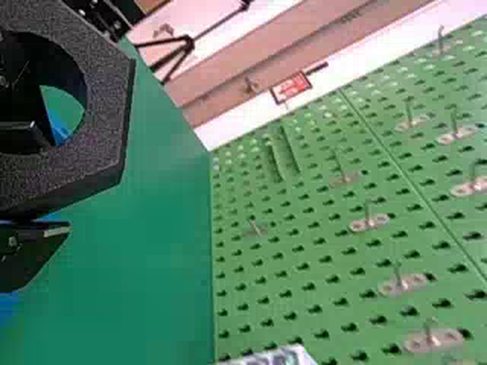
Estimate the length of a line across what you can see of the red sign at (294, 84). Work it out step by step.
True size ≈ 17.4 cm
Edge pixels: (272, 97), (308, 77)
Apparent size = √((308 − 272)² + (97 − 77)²) = 41 px
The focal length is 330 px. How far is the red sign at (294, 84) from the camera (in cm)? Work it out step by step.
Depth = focal length × true size ÷ apparent size = 330 × 17.4 ÷ 41 = 140.0 cm
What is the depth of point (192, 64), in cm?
207.0
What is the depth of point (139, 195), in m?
0.685
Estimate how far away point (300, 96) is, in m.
1.371
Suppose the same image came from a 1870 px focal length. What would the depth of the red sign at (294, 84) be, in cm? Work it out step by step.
Depth = focal length × true size ÷ apparent size = 1870 × 17.4 ÷ 41 = 793.6 cm
